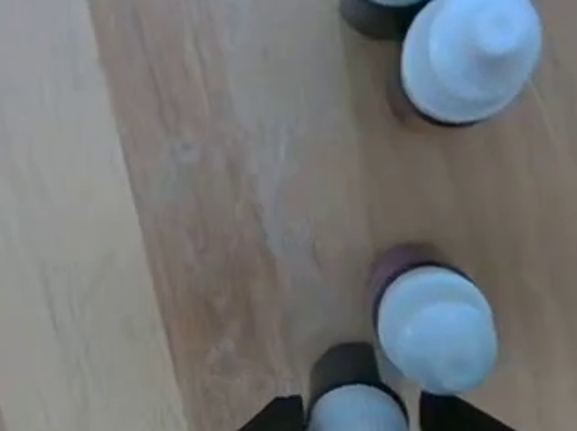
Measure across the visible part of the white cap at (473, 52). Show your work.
True span ≈ 1.7 cm
Edges: (413, 22), (527, 79)
Span in the image = √((527 - 413)² + (79 - 22)²) = 127 px
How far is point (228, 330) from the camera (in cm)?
12.6
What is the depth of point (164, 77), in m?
0.113
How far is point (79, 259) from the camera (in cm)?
12.3
